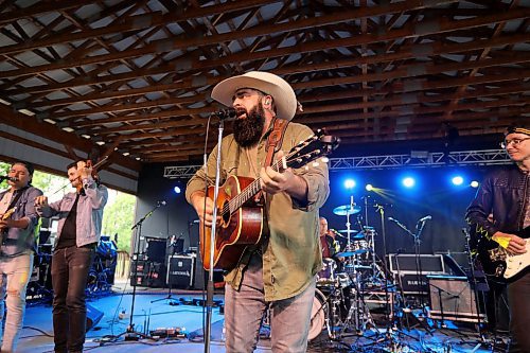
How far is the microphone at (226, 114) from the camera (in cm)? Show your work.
Edge pixels: (214, 115), (237, 112)
True size across the view ≈ 15.2 cm
Size in the image = √((237 - 214)² + (115 - 112)²) = 23 px
Focal length ≈ 350 px
Distance = focal length · true size / size in the image = 350 · 15.2 / 23 = 231.3 cm
